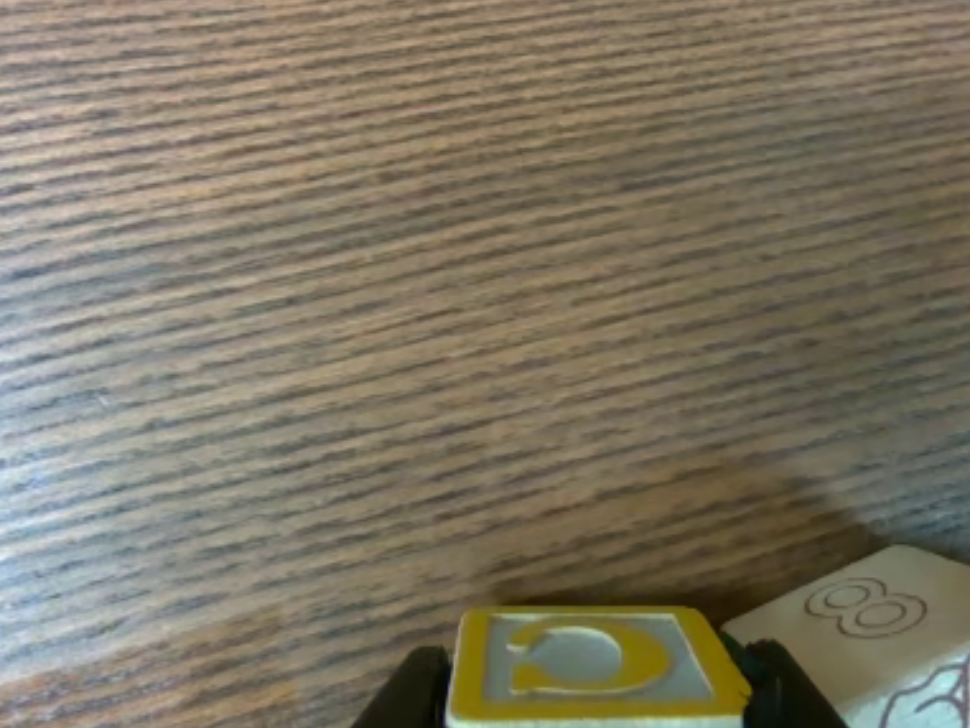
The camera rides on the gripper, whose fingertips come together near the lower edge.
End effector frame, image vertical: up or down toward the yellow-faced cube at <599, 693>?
up

